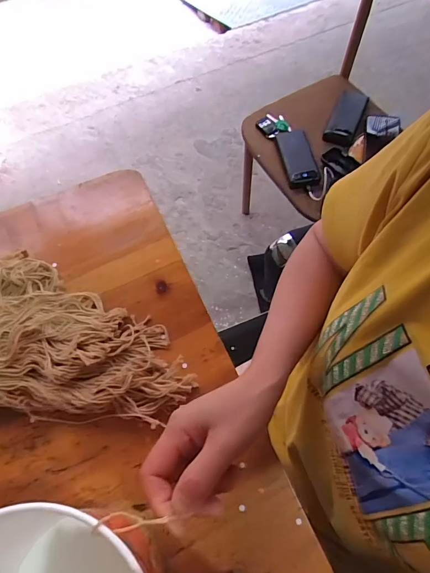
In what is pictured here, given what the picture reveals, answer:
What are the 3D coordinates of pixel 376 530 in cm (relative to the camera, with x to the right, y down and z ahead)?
(12.0, 18.2, 27.3)

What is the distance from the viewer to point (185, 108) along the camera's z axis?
148.0 cm

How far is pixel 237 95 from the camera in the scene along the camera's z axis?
1.484 meters

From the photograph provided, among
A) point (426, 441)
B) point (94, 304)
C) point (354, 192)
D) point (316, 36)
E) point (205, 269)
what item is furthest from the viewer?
point (316, 36)

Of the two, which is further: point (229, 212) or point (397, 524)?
point (229, 212)

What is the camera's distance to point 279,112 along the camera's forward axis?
36.08 inches

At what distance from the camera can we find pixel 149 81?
1.537m

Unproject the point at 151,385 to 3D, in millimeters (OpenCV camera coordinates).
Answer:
(-62, 96, 358)

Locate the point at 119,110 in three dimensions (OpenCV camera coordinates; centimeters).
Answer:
(-38.0, -70.4, 145.9)

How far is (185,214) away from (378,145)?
640 mm

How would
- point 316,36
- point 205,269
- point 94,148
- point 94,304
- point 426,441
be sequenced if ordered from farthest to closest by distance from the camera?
point 316,36, point 94,148, point 205,269, point 94,304, point 426,441

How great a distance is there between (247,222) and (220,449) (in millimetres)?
1070

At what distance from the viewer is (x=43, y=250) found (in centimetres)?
44.6

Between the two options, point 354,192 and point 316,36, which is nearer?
point 354,192

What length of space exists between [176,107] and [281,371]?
1.436 m

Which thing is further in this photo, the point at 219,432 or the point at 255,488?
the point at 255,488

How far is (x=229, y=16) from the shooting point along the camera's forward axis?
1.817m

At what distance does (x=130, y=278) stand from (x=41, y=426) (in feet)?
0.586

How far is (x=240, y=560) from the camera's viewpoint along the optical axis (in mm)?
322

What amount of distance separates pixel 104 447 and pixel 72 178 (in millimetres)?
1188

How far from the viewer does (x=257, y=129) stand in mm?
906

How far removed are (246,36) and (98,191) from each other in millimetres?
1565

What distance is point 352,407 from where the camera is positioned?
0.940 feet
